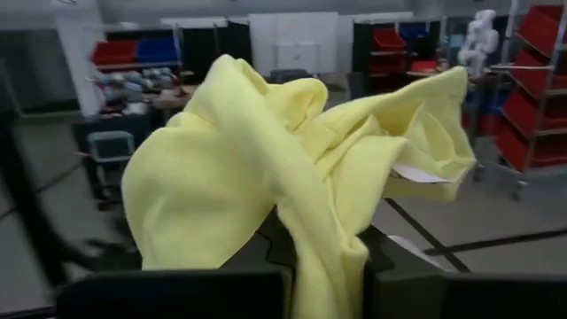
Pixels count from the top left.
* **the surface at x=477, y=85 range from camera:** 2.45 m
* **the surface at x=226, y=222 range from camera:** 0.11 m
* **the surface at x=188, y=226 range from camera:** 0.11 m
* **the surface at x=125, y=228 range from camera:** 2.10 m
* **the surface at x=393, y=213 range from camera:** 2.12 m
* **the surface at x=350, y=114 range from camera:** 0.11 m
